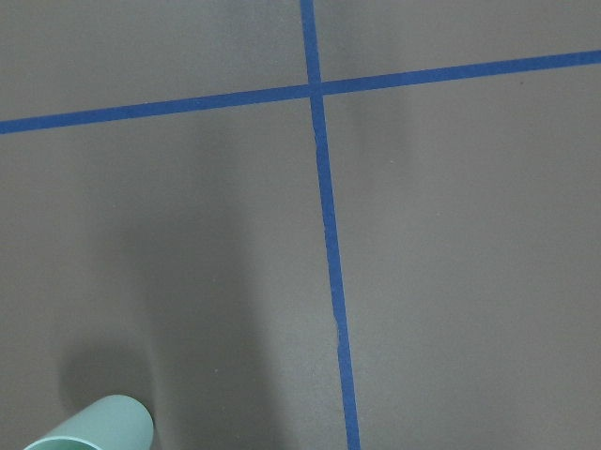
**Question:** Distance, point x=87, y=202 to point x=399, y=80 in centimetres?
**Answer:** Around 26.4 cm.

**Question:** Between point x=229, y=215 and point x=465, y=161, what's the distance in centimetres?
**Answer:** Close to 19.0 cm.

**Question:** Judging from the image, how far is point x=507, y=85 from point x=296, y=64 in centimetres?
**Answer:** roughly 16.5 cm

